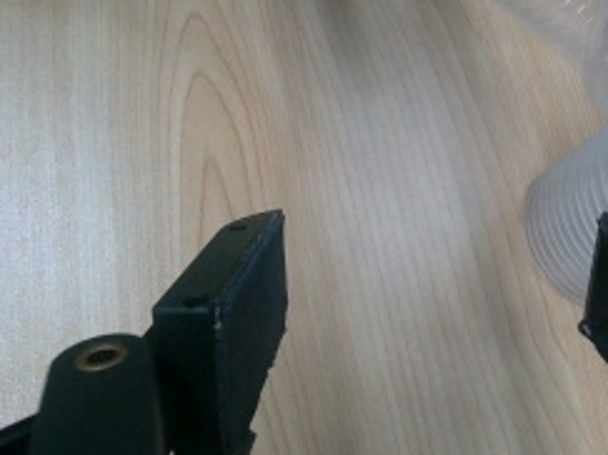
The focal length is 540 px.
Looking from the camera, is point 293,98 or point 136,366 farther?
point 293,98

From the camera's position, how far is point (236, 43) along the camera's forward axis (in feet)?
0.767

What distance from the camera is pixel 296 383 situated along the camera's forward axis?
192mm

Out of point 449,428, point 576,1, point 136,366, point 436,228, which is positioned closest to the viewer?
point 136,366

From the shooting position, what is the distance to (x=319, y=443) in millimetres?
187

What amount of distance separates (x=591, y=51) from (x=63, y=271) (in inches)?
10.50

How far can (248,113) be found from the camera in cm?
22.4

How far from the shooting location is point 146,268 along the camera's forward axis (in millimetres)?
198

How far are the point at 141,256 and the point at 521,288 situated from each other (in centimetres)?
14.9

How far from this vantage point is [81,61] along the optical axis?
0.722 ft

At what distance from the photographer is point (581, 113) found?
0.834 ft

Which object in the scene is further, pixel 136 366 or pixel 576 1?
pixel 576 1

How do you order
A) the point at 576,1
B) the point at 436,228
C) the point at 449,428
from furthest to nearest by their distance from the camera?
the point at 576,1 → the point at 436,228 → the point at 449,428

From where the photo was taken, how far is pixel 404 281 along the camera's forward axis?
21.0 cm

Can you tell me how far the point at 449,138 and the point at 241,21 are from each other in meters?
0.103

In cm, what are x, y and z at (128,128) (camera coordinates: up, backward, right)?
(3.7, -21.4, -6.4)

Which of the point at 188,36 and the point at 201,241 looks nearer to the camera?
the point at 201,241

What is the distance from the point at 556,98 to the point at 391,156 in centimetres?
9.8

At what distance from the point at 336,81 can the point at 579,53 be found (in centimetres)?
13.7

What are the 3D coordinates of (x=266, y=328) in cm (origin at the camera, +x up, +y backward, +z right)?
(-1.7, -9.1, -0.6)

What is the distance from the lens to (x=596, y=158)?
18.2 cm

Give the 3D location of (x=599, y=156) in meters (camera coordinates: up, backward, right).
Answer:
(0.026, -0.182, 0.106)

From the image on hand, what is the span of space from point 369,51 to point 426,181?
0.067m
